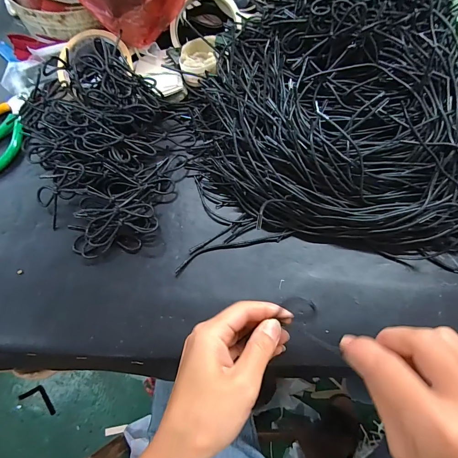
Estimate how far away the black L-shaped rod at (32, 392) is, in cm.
91.7
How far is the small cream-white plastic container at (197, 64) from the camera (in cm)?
36.9
